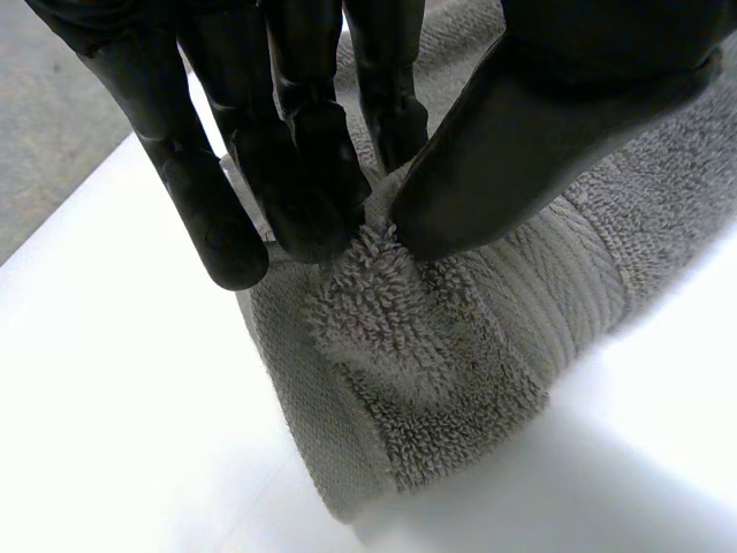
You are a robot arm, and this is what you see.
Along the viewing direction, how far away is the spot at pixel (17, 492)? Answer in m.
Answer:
Approximately 0.288 meters.
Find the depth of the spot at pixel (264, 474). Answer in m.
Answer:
Its depth is about 0.236 meters.
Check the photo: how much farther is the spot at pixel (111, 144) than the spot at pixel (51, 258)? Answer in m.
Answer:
0.101 meters more distance.
